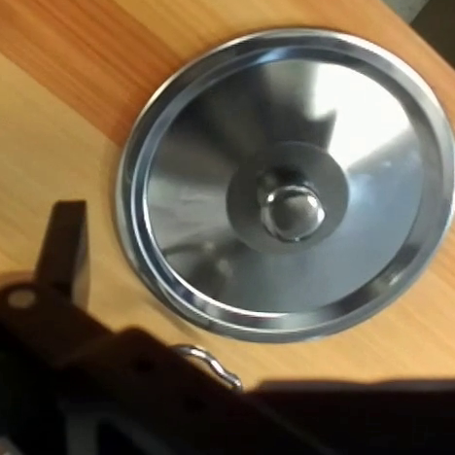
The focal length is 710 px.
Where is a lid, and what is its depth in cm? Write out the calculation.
Location: (286, 192)
Opposite edges: (132, 262), (440, 108)
Apparent size = √((440 − 132)² + (262 − 108)²) = 344 px
Physical size ≈ 10.1 cm
Distance = focal length × physical size ÷ apparent size = 710 × 10.1 ÷ 344 = 20.8 cm
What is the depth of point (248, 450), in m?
0.075
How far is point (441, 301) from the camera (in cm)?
22.8
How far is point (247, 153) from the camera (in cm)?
20.7
